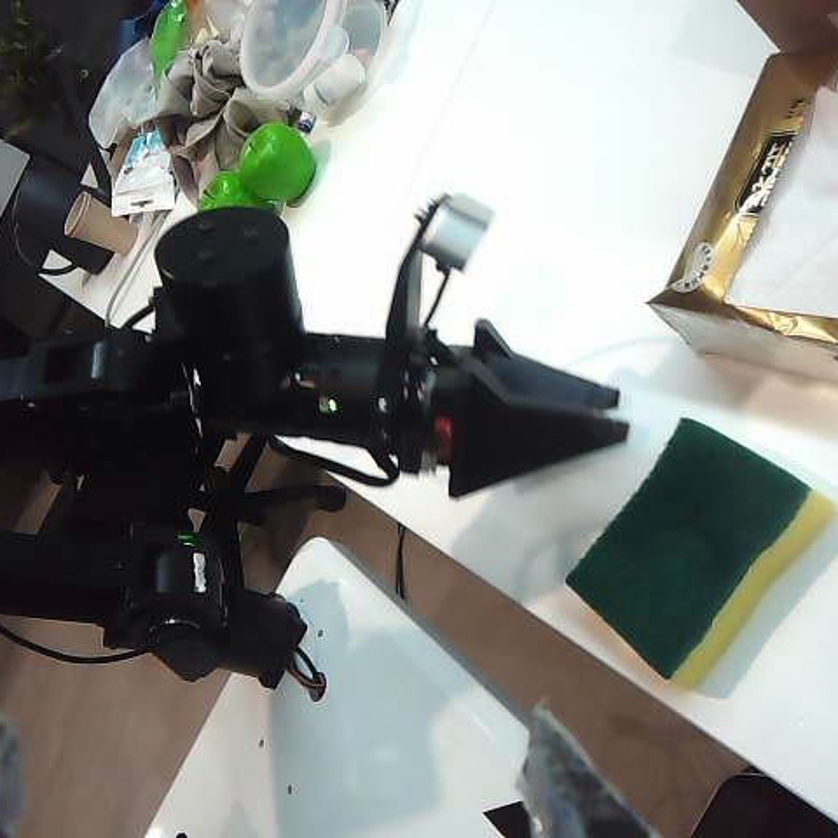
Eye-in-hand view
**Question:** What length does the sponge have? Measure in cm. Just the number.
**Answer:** 10.3

